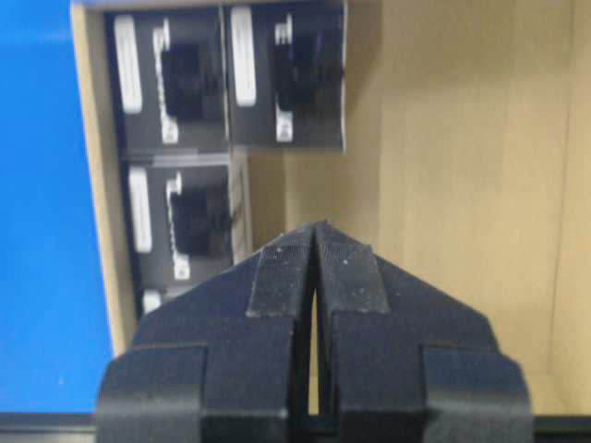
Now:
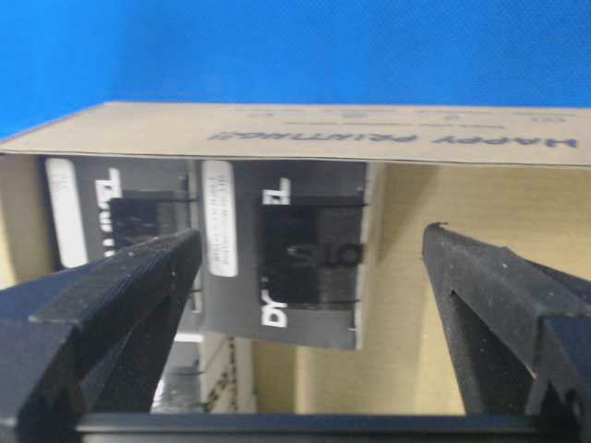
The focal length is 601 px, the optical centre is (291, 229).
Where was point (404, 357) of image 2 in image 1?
[369, 198]
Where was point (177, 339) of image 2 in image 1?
[211, 160]
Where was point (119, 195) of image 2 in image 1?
[169, 46]
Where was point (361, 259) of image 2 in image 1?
[342, 80]
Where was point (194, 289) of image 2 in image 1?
[224, 117]
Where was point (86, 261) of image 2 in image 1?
[141, 104]
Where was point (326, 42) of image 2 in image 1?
out of view
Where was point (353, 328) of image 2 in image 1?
[340, 134]
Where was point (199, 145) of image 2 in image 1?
out of view
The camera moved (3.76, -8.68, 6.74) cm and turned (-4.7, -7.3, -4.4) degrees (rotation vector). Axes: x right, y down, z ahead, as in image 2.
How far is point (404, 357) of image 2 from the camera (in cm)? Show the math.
Match in image 1: (369, 198)
Lens distortion: small
With the camera's turn undone = (369, 198) rotated by (4.7, 7.3, 4.4) degrees = (454, 156)
Disparity in y = 156 − 357 = -201 px
Pixels from centre = 156 − 229 = -73 px
Depth = (focal length × move down − pixels from centre × move ahead) ÷ disparity = (601 × (-8.68) − (-73) × 6.74) ÷ (-201) = (-5216.68 − (-492.02)) ÷ (-201) = -4724.66 ÷ (-201) = 23.5 cm
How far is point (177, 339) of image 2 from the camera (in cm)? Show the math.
Match in image 1: (211, 160)
Lens distortion: small
With the camera's turn undone = (211, 160) rotated by (4.7, 7.3, 4.4) degrees = (295, 107)
Disparity in y = 107 − 339 = -232 px
Pixels from centre = 107 − 229 = -122 px
Depth = (focal length × move down − pixels from centre × move ahead) ÷ disparity = (601 × (-8.68) − (-122) × 6.74) ÷ (-232) = (-5216.68 − (-822.28)) ÷ (-232) = -4394.4 ÷ (-232) = 18.9 cm
